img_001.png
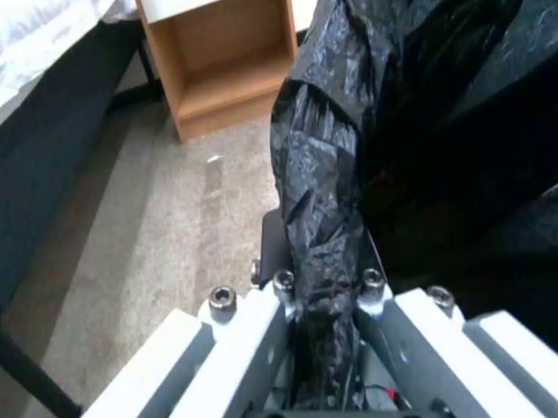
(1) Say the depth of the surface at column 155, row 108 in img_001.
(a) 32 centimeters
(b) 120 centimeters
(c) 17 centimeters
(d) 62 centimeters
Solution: b
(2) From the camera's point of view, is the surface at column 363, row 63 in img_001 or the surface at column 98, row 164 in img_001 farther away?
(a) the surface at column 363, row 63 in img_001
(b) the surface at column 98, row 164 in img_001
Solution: b
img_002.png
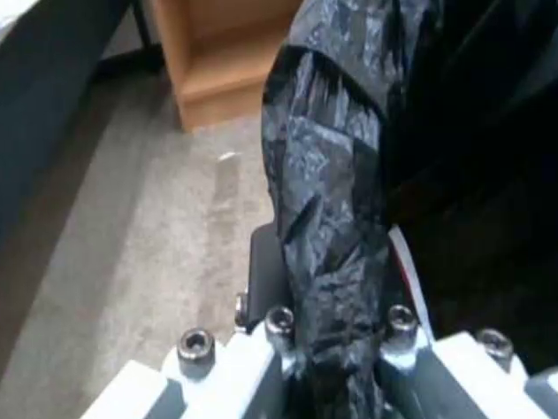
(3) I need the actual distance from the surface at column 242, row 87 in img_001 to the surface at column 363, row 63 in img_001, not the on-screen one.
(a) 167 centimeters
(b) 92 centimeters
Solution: b
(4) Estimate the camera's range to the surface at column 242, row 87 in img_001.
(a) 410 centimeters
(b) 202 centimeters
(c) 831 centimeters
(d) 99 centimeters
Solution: d
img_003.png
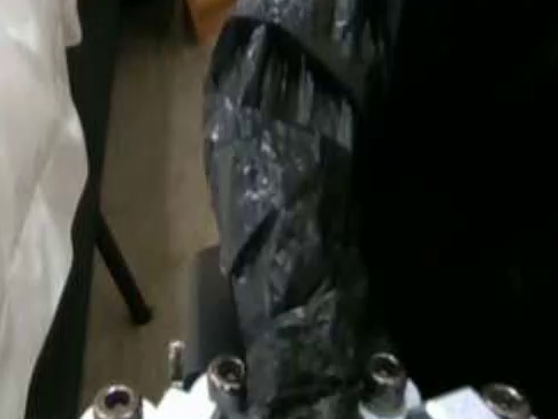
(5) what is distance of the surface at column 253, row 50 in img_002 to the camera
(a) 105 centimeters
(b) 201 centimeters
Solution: a
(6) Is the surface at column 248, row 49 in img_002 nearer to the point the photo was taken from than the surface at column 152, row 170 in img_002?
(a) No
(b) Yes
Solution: a
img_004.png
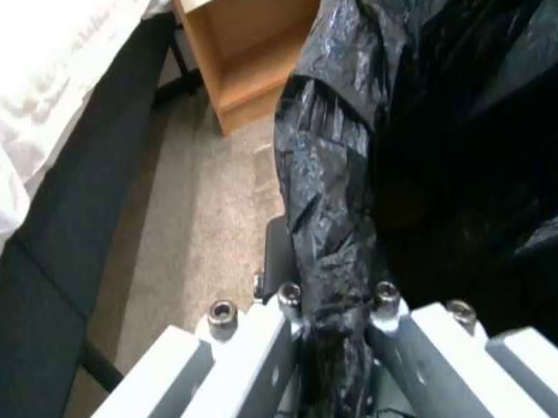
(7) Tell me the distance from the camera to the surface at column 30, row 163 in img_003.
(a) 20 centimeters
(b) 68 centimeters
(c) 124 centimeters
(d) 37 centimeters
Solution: d
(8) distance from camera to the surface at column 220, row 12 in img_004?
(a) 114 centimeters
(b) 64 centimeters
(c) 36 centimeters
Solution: a
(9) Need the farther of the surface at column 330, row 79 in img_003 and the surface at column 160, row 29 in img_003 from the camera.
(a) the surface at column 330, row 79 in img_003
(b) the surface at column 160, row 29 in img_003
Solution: b
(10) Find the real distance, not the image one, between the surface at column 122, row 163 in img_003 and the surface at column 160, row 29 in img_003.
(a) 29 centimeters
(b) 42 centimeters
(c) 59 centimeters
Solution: b
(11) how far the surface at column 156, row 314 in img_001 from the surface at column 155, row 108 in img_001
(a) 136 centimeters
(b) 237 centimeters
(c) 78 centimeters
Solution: c
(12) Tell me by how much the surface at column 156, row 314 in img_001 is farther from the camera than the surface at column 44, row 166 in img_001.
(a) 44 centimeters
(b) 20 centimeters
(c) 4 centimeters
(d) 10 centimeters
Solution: d
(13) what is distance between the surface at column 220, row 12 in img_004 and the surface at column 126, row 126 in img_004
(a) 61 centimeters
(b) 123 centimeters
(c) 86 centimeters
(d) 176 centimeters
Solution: a
